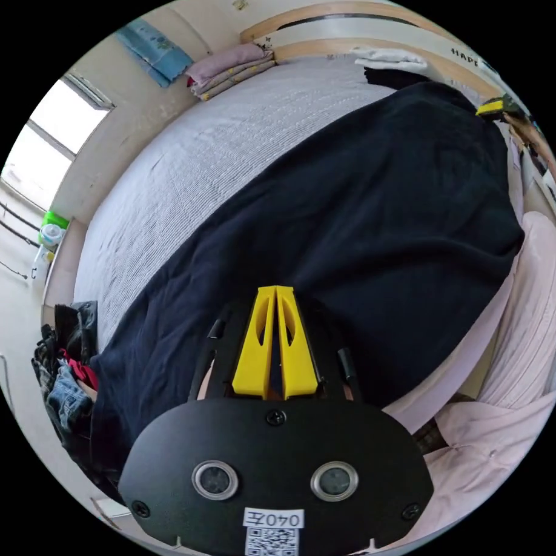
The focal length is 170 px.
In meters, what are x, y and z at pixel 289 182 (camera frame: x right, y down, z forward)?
(0.014, -0.112, 0.181)

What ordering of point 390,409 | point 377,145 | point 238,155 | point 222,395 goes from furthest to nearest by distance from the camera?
point 238,155 > point 377,145 > point 390,409 > point 222,395

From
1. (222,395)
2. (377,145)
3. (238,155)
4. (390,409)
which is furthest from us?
(238,155)

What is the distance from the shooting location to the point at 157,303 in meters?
0.210

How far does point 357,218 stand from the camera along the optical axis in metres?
0.142

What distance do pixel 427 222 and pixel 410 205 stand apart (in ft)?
0.076

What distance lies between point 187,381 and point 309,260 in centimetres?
18.7

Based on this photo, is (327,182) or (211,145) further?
(211,145)

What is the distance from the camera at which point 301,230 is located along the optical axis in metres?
0.160

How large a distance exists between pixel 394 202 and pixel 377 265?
0.070 metres

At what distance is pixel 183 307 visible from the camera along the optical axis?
190 mm

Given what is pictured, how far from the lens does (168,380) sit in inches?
6.58

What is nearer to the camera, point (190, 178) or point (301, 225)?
point (301, 225)

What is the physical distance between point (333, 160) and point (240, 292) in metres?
0.188

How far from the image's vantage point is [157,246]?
0.309 meters

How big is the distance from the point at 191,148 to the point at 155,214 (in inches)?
11.99

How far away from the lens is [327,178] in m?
0.166

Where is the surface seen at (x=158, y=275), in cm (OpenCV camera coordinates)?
(-18.0, -0.5, 22.1)

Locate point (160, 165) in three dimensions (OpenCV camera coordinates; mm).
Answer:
(-511, -492, 542)

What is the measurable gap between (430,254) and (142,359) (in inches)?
15.04

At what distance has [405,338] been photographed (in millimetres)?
101

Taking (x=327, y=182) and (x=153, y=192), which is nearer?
(x=327, y=182)

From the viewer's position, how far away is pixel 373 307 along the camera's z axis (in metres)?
0.115
